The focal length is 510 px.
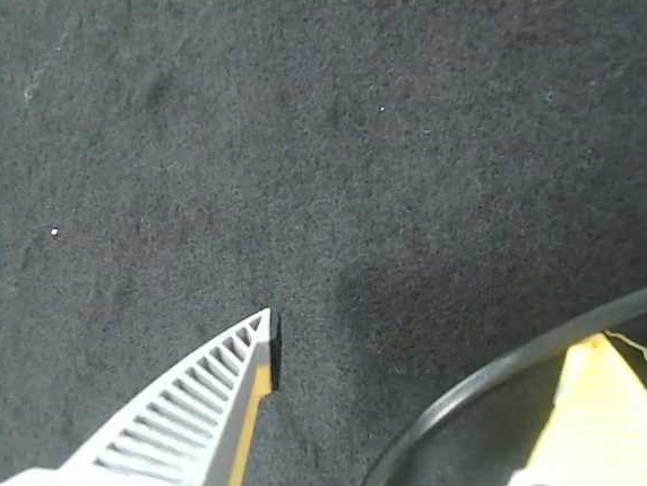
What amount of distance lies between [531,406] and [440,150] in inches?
3.05

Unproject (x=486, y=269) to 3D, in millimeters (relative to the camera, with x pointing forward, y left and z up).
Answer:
(148, -47, -7)

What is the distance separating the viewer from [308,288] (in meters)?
0.17

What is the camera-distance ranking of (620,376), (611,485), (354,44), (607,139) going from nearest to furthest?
(611,485)
(620,376)
(607,139)
(354,44)

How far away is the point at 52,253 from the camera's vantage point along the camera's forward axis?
217mm

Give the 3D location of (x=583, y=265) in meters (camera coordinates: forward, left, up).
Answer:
(0.138, -0.069, -0.006)

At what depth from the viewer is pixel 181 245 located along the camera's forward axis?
0.625ft

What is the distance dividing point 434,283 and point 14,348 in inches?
7.12

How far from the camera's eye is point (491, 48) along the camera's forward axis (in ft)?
0.51

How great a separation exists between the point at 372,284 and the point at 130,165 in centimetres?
11.4

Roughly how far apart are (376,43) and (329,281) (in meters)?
0.08

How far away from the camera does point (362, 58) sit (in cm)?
17.2

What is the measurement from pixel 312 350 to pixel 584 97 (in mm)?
108

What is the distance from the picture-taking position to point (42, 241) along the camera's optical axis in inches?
8.68

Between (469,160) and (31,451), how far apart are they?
20.3 cm

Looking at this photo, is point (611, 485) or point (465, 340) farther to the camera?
point (465, 340)

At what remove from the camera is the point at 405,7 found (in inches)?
6.63

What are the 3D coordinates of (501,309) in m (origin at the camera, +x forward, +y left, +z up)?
(0.145, -0.050, -0.019)

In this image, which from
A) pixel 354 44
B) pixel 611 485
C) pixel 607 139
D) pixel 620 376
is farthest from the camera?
pixel 354 44

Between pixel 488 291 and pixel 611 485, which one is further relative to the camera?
pixel 488 291

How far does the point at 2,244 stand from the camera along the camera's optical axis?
229 millimetres

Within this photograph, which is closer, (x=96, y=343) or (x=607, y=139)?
(x=607, y=139)

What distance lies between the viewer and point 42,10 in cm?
23.9
